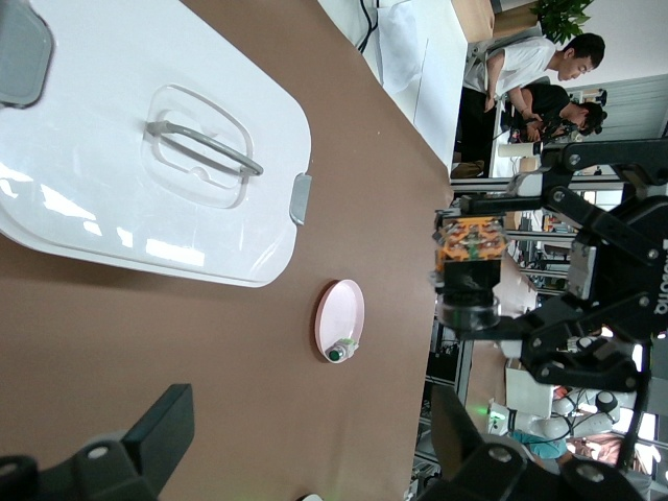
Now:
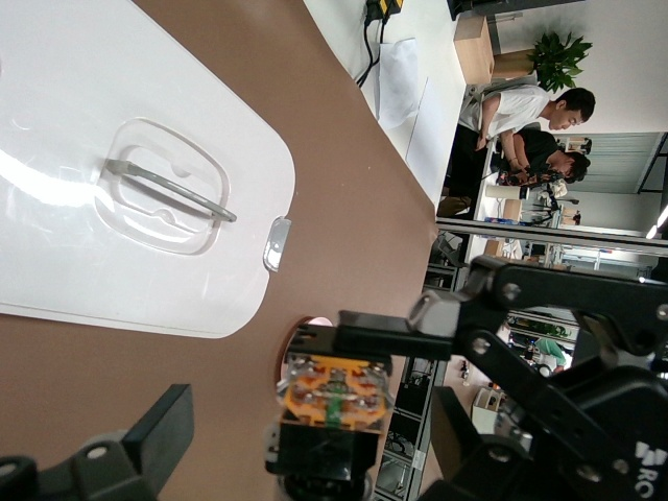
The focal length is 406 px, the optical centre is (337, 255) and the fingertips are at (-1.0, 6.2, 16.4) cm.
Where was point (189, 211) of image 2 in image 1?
[220, 168]
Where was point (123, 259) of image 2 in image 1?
[170, 211]
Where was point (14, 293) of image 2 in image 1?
[86, 240]
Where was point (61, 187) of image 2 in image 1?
[113, 147]
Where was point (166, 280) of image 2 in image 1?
[207, 231]
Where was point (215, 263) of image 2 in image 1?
[248, 216]
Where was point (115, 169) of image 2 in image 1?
[154, 130]
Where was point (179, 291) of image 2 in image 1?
[219, 242]
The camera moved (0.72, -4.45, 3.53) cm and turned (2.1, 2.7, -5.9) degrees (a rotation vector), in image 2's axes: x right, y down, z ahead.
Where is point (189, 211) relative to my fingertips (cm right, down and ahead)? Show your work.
Match in image 1: (220, 168)
Lens distortion: small
With the camera's turn undone = (220, 168) rotated by (-2.1, -2.7, 5.9) degrees = (209, 170)
Disparity in y = 170 − 211 = -41 px
Pixels from centre = 170 − 255 = -85 px
Depth = (focal length × move down − pixels from centre × move ahead) ÷ disparity = (406 × (-4.45) − (-85) × 3.53) ÷ (-41) = (-1806.7 − (-300.05)) ÷ (-41) = -1506.65 ÷ (-41) = 36.7 cm
Right of the camera = (x − centre x) × depth ÷ focal length = (189 − 337) × 36.7 ÷ 406 = -13.4 cm
Down from the camera = (y − centre y) × depth ÷ focal length = (211 − 255) × 36.7 ÷ 406 = -4.0 cm
From the fingertips = (right, down, depth) − fingertips = (-13.4, -4.0, 36.7) − (-1.0, 6.2, 16.4) = (-12.4, -10.2, 20.3) cm
Between the fingers? no
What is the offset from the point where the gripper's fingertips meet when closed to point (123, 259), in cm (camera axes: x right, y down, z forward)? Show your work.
Match in image 1: (170, 211)
Lens distortion: small
With the camera's turn undone = (170, 211) rotated by (-2.1, -2.7, 5.9) degrees = (153, 207)
Disparity in y = 207 − 259 = -52 px
Pixels from centre = 207 − 255 = -48 px
Depth = (focal length × move down − pixels from centre × move ahead) ÷ disparity = (406 × (-4.45) − (-48) × 3.53) ÷ (-52) = (-1806.7 − (-169.44)) ÷ (-52) = -1637.26 ÷ (-52) = 31.5 cm
Right of the camera = (x − centre x) × depth ÷ focal length = (123 − 337) × 31.5 ÷ 406 = -16.6 cm
Down from the camera = (y − centre y) × depth ÷ focal length = (259 − 255) × 31.5 ÷ 406 = 0.3 cm
From the fingertips = (right, down, depth) − fingertips = (-16.6, 0.3, 31.5) − (-1.0, 6.2, 16.4) = (-15.6, -5.9, 15.1) cm
Between the fingers? no
